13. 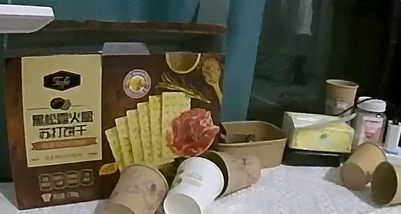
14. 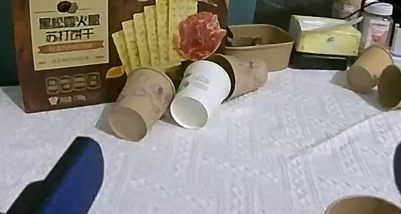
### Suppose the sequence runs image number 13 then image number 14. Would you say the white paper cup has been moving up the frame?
yes

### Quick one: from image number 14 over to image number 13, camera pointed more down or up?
up

